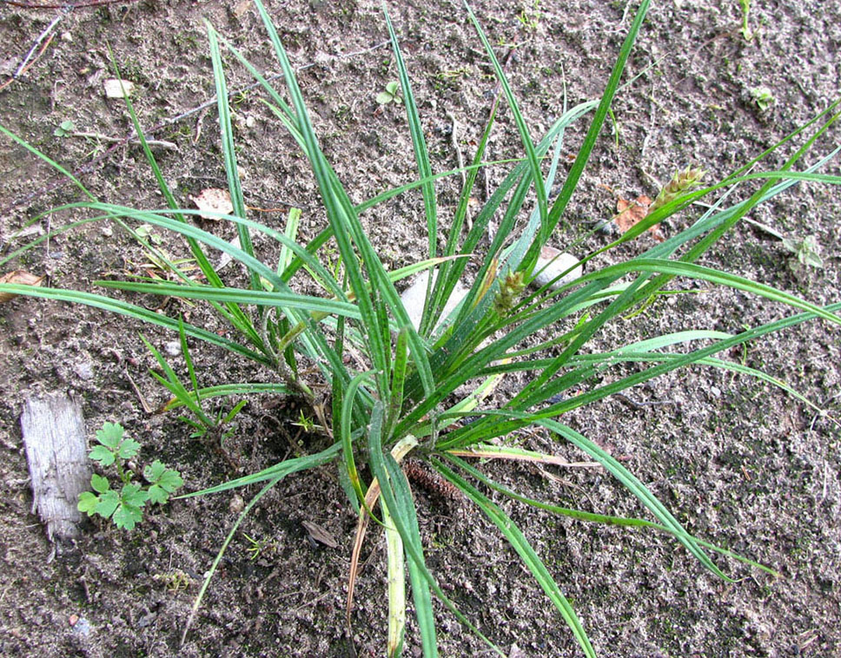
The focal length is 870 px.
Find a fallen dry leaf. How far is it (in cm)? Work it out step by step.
Pixel: (635, 215)
Endpoints: (616, 203), (665, 238)
Size in pixels = sqrt((665 - 616)**2 + (238 - 203)**2) = 60 px
Physical size ~ 3.1 cm
Distance from the camera = focal length * physical size / size in pixels = 870 * 3.1 / 60 = 45.0 cm
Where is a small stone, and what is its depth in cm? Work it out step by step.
Pixel: (420, 293)
Endpoints: (402, 301), (466, 293)
Size in pixels = sqrt((466 - 402)**2 + (301 - 293)**2) = 64 px
Physical size ~ 3.0 cm
Distance from the camera = focal length * physical size / size in pixels = 870 * 3.0 / 64 = 40.8 cm
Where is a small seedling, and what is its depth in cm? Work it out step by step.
Pixel: (195, 398)
Endpoints: (142, 336), (229, 459)
Size in pixels = sqrt((229 - 142)**2 + (459 - 336)**2) = 151 px
Physical size ~ 5.8 cm
Distance from the camera = focal length * physical size / size in pixels = 870 * 5.8 / 151 = 33.4 cm
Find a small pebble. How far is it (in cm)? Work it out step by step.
Pixel: (556, 267)
Endpoints: (534, 269), (580, 266)
Size in pixels = sqrt((580 - 534)**2 + (269 - 266)**2) = 46 px
Physical size ~ 2.3 cm
Distance from the camera = focal length * physical size / size in pixels = 870 * 2.3 / 46 = 43.5 cm
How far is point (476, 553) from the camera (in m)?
0.368
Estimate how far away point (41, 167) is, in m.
0.417
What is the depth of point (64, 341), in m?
0.381
